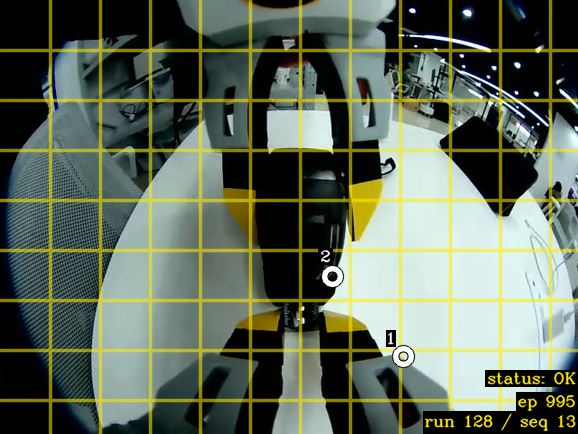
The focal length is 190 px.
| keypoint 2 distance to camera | 0.106m. |
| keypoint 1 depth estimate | 0.100m. |
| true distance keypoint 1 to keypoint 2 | 0.090m. |
